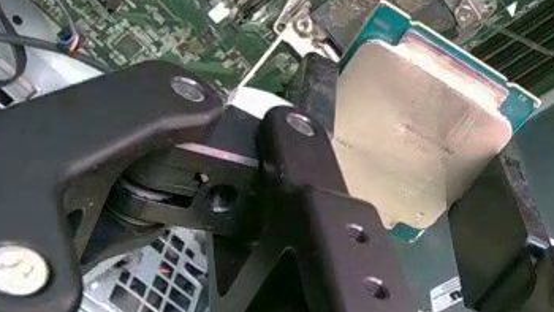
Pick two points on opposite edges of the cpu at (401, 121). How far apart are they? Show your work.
True size: about 4.1 cm
Opposite edges: (335, 77), (477, 172)
Size in pixels = sqrt((477 - 335)^2 + (172 - 77)^2) = 171 px
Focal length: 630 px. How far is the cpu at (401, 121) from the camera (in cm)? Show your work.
Distance = focal length * true size / size in pixels = 630 * 4.1 / 171 = 15.1 cm
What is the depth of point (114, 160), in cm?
8.5
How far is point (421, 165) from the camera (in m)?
0.15
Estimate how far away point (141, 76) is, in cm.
10.0
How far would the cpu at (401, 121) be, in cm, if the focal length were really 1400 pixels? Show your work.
Distance = focal length * true size / size in pixels = 1400 * 4.1 / 171 = 33.6 cm
